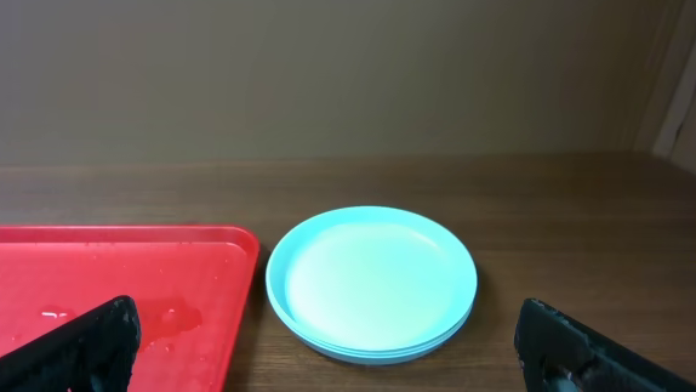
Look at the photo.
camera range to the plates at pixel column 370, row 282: 36.2 centimeters
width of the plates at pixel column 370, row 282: 17.9 centimeters
